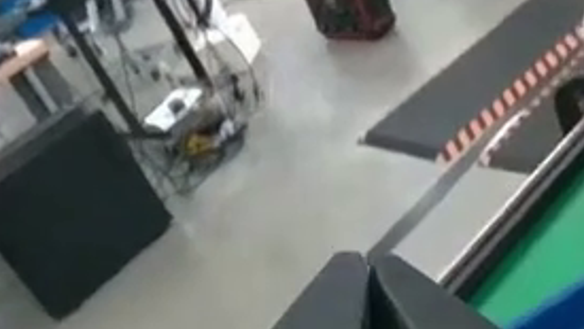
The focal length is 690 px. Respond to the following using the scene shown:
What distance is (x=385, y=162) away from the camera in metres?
2.701

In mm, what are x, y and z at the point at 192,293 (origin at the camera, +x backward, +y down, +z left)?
(-2566, 480, 370)

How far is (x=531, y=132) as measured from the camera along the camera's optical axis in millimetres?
2418

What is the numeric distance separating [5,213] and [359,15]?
7.045 ft

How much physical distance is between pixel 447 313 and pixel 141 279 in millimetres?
2866

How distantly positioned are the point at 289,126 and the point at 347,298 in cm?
331.4

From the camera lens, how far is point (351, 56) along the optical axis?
3.770m

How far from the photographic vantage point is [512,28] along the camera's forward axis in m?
3.128

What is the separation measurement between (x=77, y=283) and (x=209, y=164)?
0.922m

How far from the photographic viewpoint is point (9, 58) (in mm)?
3000

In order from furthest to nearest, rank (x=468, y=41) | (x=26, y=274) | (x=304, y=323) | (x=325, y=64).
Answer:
1. (x=325, y=64)
2. (x=468, y=41)
3. (x=26, y=274)
4. (x=304, y=323)

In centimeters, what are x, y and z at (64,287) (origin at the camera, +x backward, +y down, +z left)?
(-281.1, 50.0, 92.2)

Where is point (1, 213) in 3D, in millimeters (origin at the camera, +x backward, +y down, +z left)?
(-2627, 185, 1104)

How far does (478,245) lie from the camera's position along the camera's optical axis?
1.931 ft

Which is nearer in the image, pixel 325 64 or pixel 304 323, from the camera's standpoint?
pixel 304 323

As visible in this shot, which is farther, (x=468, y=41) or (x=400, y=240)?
(x=468, y=41)

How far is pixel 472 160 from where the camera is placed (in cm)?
245.3

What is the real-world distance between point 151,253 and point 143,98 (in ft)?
4.959

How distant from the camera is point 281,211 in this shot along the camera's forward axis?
9.068 ft

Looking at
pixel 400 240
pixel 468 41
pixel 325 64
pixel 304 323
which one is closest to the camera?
pixel 304 323

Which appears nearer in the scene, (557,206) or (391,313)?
(391,313)

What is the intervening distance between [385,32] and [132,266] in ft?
6.137

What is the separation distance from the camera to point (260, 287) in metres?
2.394
